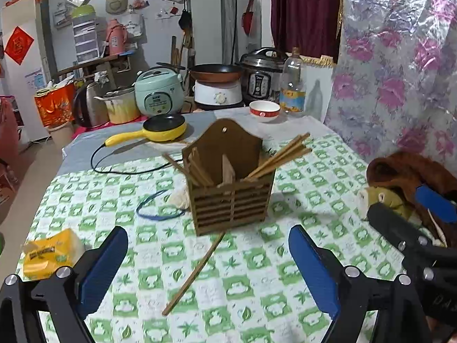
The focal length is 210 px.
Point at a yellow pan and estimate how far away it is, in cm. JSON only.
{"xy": [163, 129], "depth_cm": 66.5}
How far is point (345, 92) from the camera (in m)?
0.63
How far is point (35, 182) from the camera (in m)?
1.35
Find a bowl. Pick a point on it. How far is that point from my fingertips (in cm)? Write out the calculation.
Where the fingertips would meet: at (208, 225), depth ~ 13.1 cm
Bowl: at (263, 109), depth ~ 77.2 cm
Forward = object depth - fingertip depth = 77.2 - 13.1 = 64.1 cm
Right of the fingertips ~ 21.0 cm
Down from the fingertips ~ -26.7 cm
Straight-line distance = sqrt(forward**2 + right**2 + down**2) = sqrt(64.1**2 + 21.0**2 + (-26.7)**2) = 72.5 cm
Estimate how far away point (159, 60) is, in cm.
212.7
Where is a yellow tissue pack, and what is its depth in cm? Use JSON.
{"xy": [49, 253], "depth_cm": 26.3}
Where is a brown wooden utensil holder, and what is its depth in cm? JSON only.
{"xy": [231, 195], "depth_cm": 34.7}
